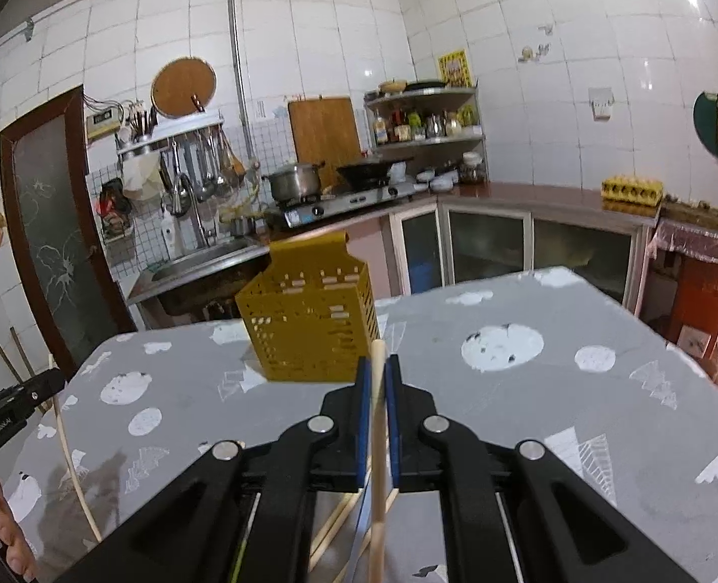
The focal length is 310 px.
Which is more close to camera, the spot at pixel (170, 183) or the spot at pixel (573, 277)?
a. the spot at pixel (170, 183)
b. the spot at pixel (573, 277)
-> b. the spot at pixel (573, 277)
camera to the spot at pixel (392, 242) distance pls
a. 2.4 m
b. 1.5 m
c. 0.9 m
-> b. 1.5 m
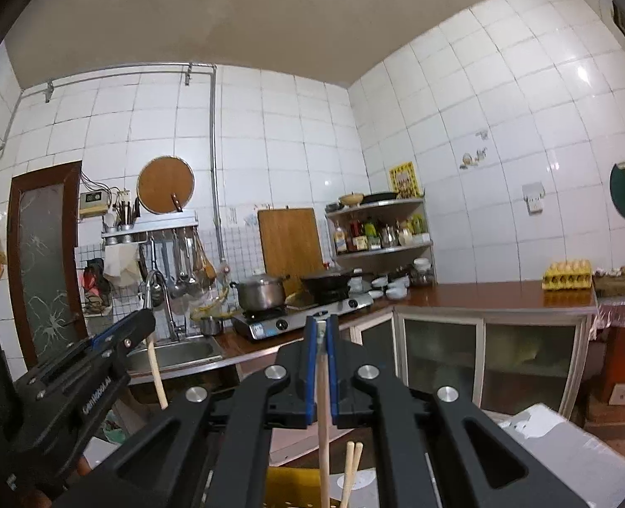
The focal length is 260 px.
Which is more close to camera, the spot at pixel (365, 88) or the spot at pixel (231, 260)?
a. the spot at pixel (365, 88)
b. the spot at pixel (231, 260)
-> b. the spot at pixel (231, 260)
camera to the spot at pixel (311, 158) distance pls
a. 1.9 m
b. 0.9 m
-> a. 1.9 m
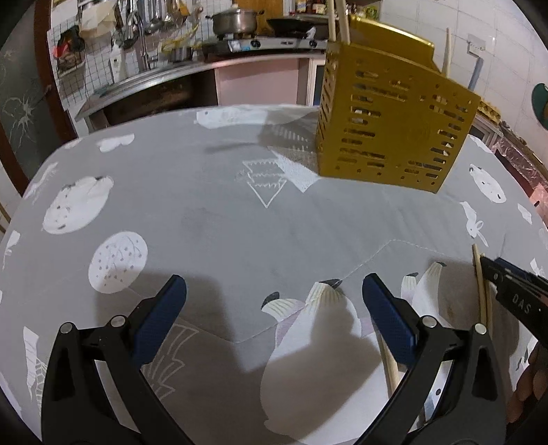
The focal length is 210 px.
Which is more close to camera, the spot at pixel (214, 259) or the spot at pixel (300, 39)?
a. the spot at pixel (300, 39)
b. the spot at pixel (214, 259)
-> b. the spot at pixel (214, 259)
